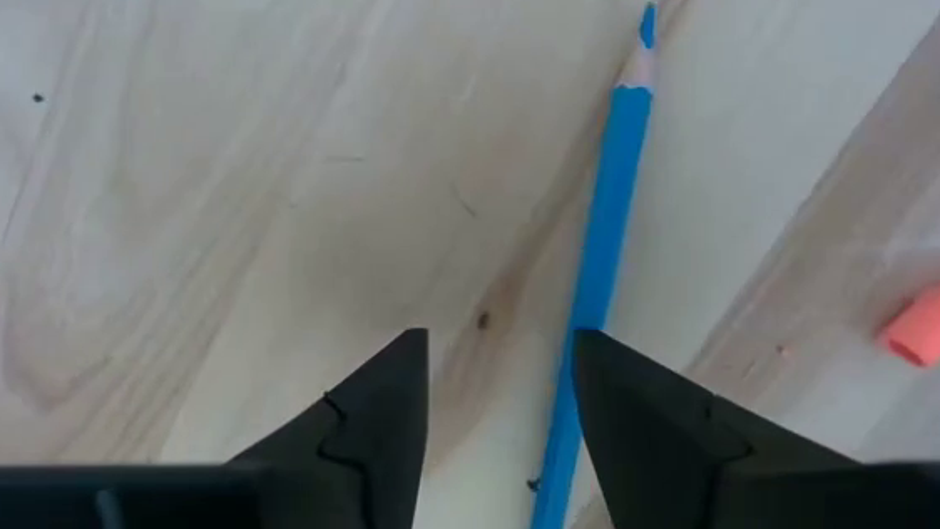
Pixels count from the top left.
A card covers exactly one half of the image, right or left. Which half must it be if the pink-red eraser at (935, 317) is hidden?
right
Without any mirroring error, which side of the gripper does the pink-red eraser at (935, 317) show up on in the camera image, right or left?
right
